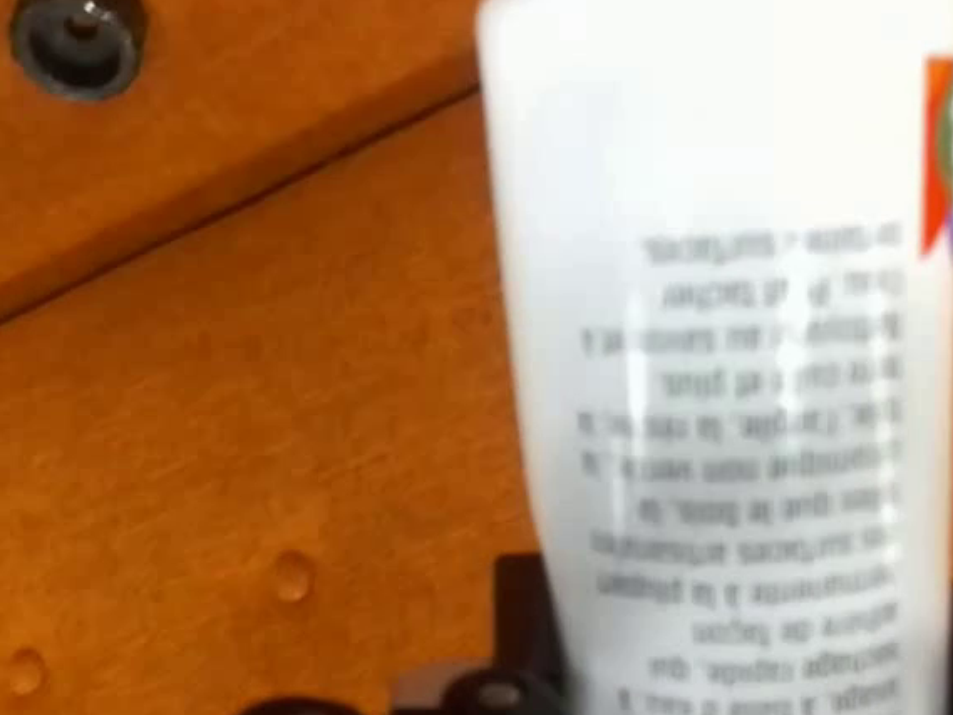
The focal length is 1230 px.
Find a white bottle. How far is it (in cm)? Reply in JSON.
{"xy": [726, 94], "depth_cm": 11.5}
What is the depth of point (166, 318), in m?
0.678
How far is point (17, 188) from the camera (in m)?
0.685
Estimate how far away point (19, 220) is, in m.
0.702
